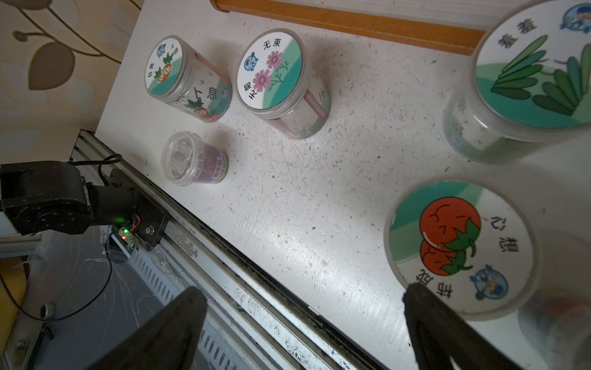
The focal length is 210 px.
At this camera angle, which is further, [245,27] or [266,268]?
[245,27]

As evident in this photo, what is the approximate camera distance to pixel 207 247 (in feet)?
1.051

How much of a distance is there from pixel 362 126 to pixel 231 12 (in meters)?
0.314

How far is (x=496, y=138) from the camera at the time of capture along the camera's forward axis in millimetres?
149

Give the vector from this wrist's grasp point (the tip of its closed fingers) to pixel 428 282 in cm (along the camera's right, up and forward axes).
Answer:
(8.1, -1.0, 3.7)

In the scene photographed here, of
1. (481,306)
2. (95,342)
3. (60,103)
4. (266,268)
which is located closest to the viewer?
(481,306)

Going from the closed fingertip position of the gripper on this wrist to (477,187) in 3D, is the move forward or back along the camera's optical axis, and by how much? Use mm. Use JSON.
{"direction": "forward", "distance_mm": 35}

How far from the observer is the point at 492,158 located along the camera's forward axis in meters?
0.181

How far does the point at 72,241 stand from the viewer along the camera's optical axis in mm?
475

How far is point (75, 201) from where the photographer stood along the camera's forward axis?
0.287 m

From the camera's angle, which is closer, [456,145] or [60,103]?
[456,145]

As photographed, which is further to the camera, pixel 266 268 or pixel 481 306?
pixel 266 268

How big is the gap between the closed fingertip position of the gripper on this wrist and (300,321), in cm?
18.9

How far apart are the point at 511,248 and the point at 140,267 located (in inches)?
19.51

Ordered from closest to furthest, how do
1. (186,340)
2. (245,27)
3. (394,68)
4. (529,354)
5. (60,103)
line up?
(186,340)
(529,354)
(394,68)
(245,27)
(60,103)

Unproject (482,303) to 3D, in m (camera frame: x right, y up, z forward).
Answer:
(0.106, -0.067, 0.121)

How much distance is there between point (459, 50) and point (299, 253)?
270 mm

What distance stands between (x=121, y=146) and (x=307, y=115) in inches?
17.86

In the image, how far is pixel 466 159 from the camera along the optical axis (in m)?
0.205

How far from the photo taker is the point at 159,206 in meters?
0.369

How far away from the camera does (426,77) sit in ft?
0.752

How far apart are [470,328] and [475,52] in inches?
6.38

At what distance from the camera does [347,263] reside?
0.237m

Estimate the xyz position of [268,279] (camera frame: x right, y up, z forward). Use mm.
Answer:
(-42, -124, 278)

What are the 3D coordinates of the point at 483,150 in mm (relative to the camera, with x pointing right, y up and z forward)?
(155, 24, 175)

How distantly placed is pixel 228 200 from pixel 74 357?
0.473 m

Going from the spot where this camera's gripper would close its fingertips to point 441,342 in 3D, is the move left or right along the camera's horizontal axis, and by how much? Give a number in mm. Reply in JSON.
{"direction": "right", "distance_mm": 48}
